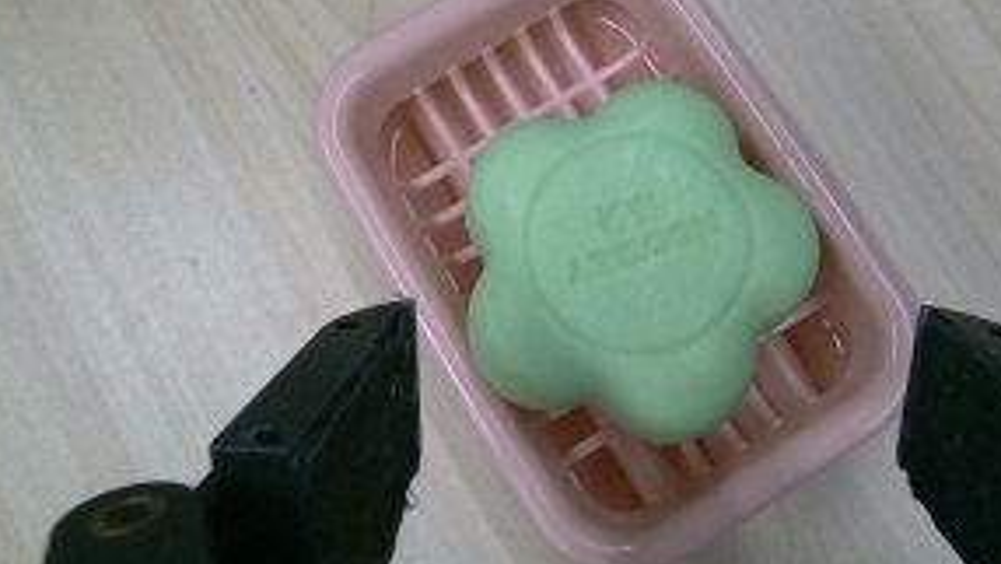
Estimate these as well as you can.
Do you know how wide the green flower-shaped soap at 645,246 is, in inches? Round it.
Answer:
roughly 2 in
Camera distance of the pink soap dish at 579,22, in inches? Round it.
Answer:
The depth is 7 in.
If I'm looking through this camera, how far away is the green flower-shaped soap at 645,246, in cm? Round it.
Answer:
It's about 13 cm away.
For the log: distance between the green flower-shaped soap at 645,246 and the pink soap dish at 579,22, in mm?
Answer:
Approximately 65 mm.
